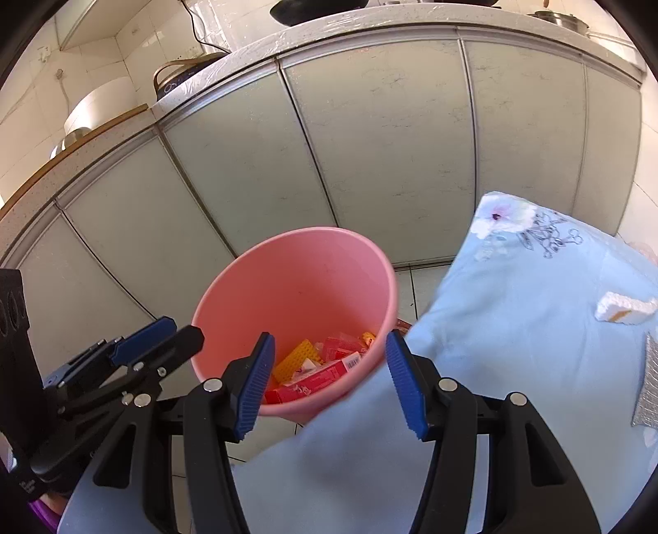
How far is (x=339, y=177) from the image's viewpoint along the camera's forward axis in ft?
1.99

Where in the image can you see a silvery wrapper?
(649,386)

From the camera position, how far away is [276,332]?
36.8cm

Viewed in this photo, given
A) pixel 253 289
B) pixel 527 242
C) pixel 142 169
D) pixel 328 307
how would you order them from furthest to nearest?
pixel 142 169 → pixel 328 307 → pixel 253 289 → pixel 527 242

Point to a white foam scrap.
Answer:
[625,308]

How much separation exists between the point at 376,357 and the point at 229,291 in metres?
0.21

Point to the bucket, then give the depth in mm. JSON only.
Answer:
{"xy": [296, 287], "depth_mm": 367}

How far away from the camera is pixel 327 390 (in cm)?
16.4

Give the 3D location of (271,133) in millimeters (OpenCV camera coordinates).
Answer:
(-139, -328, 530)

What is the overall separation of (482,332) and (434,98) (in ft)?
1.67

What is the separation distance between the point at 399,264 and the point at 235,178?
1.861ft

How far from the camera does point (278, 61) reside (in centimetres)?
39.8

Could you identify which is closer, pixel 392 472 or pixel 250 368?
pixel 250 368

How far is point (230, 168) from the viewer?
1.982 feet

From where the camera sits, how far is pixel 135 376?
0.291 ft

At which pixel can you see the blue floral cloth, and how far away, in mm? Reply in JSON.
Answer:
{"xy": [534, 349], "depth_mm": 141}

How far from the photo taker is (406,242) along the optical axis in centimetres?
73.6

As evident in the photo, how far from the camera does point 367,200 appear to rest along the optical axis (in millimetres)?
647

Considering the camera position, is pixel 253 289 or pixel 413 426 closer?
pixel 413 426

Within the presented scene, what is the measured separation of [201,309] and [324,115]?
1.549 ft

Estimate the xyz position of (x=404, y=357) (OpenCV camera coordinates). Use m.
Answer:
(0.031, 0.036, 0.097)
